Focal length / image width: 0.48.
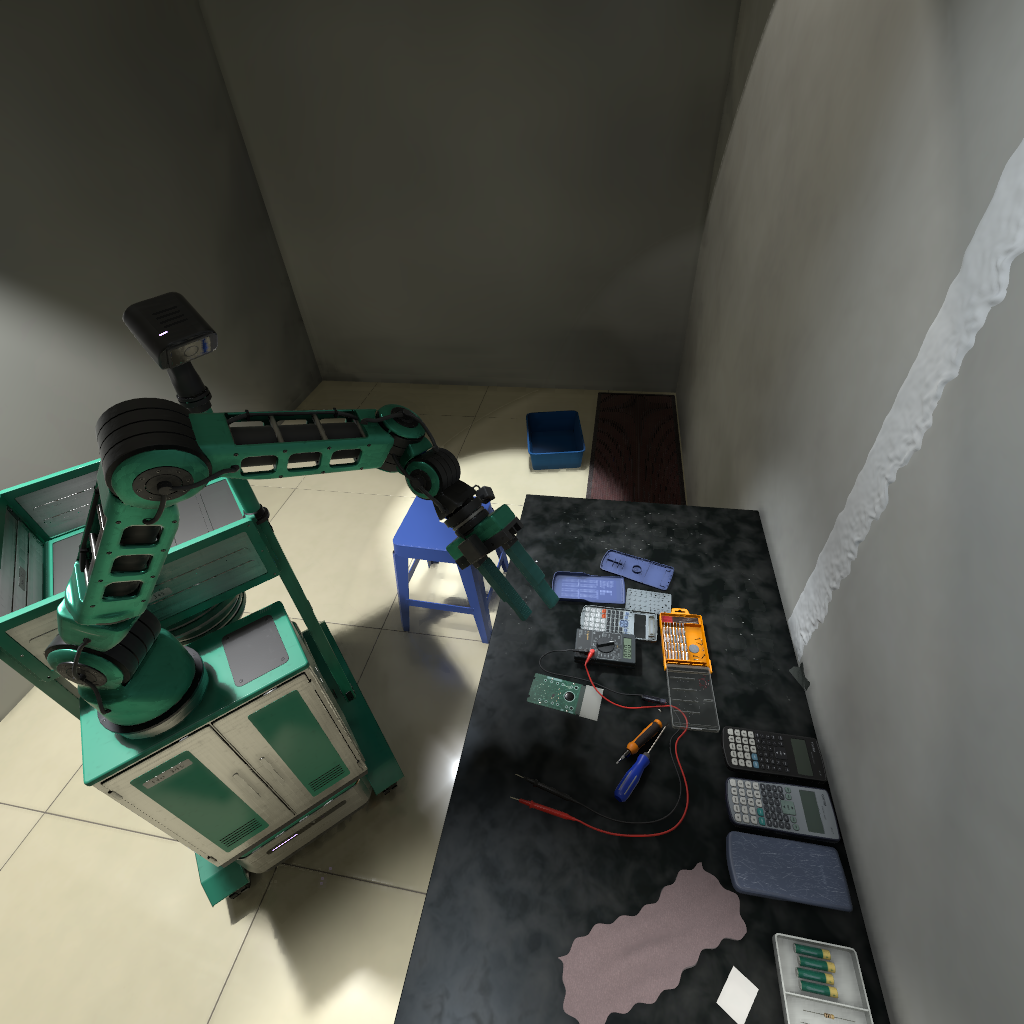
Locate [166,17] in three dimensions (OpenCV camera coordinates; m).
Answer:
(-1.524, -2.181, 2.278)

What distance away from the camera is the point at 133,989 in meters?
1.277

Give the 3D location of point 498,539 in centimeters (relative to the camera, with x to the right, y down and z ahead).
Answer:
(-2.1, 4.2, 79.4)

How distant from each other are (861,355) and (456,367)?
286.5cm

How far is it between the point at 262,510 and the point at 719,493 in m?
1.459

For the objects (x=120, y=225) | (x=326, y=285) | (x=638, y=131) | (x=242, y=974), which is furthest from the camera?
(x=326, y=285)

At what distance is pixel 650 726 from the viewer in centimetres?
91.7

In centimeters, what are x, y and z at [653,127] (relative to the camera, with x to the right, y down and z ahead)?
(66.8, -181.6, 244.0)

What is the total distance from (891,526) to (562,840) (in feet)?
2.215

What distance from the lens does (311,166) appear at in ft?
9.229

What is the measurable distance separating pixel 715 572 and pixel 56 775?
2.146 meters

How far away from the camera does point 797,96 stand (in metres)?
1.292

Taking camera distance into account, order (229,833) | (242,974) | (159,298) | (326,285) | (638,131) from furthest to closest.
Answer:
(326,285) > (638,131) > (242,974) > (229,833) > (159,298)

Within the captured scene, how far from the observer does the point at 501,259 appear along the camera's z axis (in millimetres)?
2954

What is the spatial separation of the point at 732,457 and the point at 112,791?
5.755 feet

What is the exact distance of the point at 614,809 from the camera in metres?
0.836

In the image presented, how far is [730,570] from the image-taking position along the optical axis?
3.927 feet

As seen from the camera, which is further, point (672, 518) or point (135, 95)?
point (135, 95)

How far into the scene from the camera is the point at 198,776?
1038mm

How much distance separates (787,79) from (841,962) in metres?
1.918

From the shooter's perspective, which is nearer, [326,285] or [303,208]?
[303,208]

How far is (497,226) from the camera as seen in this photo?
9.331 ft

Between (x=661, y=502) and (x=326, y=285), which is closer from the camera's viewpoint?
(x=661, y=502)
